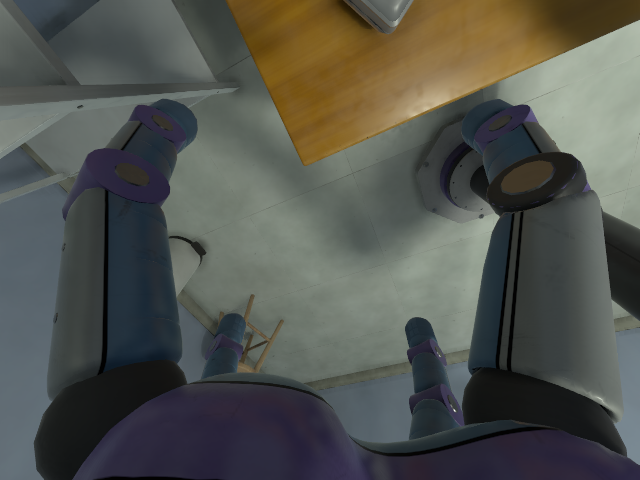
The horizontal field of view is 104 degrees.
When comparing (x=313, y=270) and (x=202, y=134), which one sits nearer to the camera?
(x=202, y=134)

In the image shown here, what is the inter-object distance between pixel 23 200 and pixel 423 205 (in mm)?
1817

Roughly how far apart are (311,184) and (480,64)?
93.7cm

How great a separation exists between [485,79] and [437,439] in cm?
48.0

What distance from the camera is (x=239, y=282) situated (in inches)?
64.17

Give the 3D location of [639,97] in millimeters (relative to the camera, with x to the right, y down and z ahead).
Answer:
(1297, -579, 1015)

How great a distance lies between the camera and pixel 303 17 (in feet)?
1.11

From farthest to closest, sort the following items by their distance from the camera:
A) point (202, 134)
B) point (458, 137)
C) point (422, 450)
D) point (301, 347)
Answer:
point (301, 347), point (202, 134), point (458, 137), point (422, 450)

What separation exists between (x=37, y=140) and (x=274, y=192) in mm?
930

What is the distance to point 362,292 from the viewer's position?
64.71 inches

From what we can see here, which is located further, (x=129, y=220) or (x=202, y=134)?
(x=202, y=134)

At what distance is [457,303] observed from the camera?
1670 millimetres

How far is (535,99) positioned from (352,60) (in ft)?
3.67

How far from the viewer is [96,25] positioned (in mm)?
778

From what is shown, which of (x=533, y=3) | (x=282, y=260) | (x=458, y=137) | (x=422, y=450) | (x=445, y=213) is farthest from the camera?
(x=282, y=260)

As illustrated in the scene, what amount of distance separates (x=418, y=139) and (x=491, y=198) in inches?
47.40

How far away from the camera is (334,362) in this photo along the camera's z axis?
208.0cm

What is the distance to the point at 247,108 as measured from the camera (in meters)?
1.08

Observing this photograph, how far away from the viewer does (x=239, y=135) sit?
1142mm

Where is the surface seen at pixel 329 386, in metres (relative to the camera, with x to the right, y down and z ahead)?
(0.081, 1.257, 2.145)

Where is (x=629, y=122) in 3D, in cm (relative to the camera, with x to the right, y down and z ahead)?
(131.8, -50.0, 106.5)

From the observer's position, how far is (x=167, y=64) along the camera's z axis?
0.83 metres

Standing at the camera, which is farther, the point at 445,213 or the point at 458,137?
the point at 445,213
